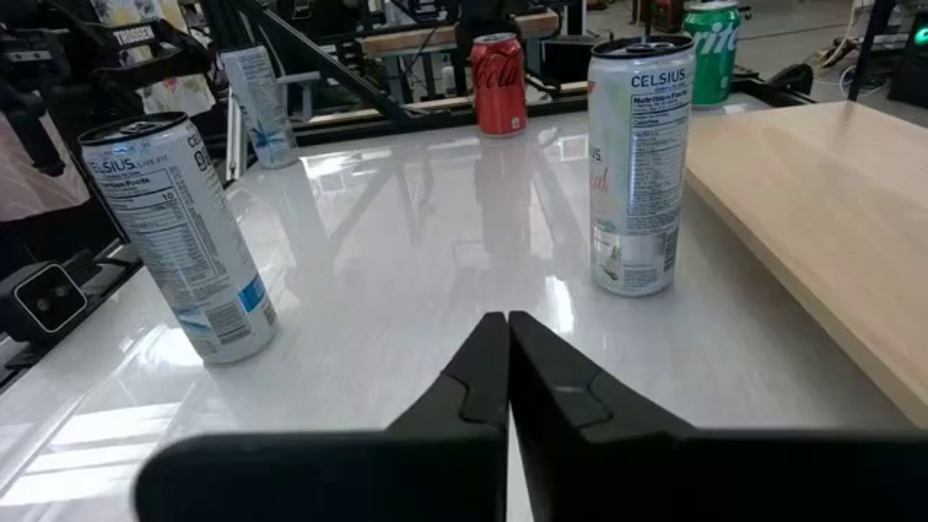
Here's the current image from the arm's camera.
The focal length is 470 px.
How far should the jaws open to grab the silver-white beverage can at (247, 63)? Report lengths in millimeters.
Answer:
That'd be about 55 mm.
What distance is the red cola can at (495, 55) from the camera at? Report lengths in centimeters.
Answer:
Around 59.0 cm.
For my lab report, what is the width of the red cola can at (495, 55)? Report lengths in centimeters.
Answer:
About 6.5 cm.
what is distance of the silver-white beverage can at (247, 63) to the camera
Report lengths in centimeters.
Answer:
The silver-white beverage can at (247, 63) sits about 59.0 cm away.
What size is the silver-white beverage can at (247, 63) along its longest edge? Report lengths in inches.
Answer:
Roughly 6.0 in.
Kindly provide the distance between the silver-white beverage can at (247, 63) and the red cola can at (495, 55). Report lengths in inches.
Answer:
Roughly 12.4 in in a straight line.
